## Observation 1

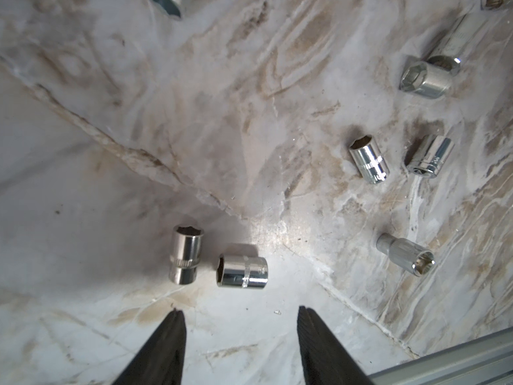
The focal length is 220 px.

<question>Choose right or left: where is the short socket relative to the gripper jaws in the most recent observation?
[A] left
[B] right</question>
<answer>[B]</answer>
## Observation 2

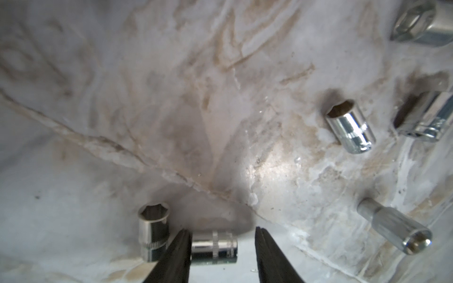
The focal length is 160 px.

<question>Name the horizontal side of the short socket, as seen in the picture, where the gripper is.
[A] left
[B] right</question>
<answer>[B]</answer>
